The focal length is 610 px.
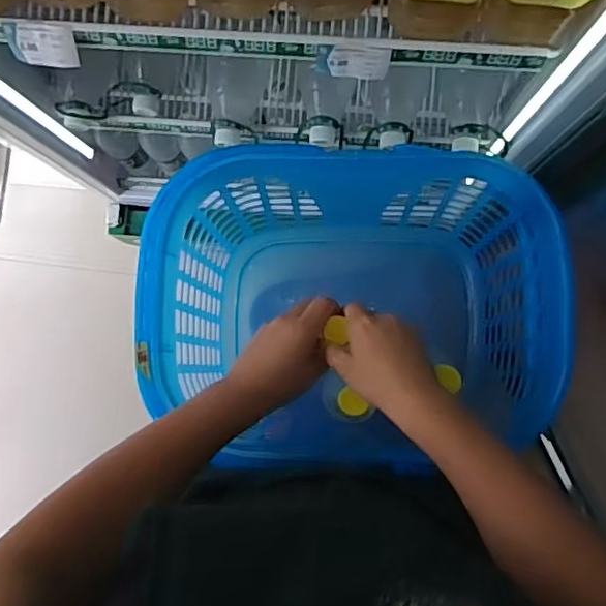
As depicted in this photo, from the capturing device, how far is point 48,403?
156.5 centimetres

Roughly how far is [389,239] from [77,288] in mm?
1067

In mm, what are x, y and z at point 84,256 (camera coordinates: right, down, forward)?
(-574, -121, 1605)

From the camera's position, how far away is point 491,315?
30.02 inches

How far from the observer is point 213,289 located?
2.510ft

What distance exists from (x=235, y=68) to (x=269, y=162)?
0.296 meters

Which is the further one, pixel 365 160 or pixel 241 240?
pixel 241 240

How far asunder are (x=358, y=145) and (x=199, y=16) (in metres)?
0.301

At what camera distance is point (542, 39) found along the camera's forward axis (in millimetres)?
561

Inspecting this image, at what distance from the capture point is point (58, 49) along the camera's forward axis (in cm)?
59.5

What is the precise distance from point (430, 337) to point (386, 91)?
0.326 m

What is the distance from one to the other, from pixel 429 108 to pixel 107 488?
0.645 metres

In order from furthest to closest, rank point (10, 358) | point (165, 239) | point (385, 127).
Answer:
point (10, 358), point (385, 127), point (165, 239)

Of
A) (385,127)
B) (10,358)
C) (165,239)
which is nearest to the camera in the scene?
(165,239)

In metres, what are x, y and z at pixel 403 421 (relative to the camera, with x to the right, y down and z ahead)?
(0.081, 0.095, 0.492)

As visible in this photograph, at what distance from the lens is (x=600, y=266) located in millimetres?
662

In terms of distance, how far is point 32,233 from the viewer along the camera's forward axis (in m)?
1.481

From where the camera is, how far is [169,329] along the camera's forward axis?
60.1cm

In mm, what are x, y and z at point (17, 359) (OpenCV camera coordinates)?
(-701, 138, 1495)

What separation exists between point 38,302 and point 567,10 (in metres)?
1.364

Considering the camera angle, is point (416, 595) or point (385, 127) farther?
point (385, 127)

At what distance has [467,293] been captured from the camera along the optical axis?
2.617 feet

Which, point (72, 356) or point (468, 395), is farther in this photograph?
point (72, 356)
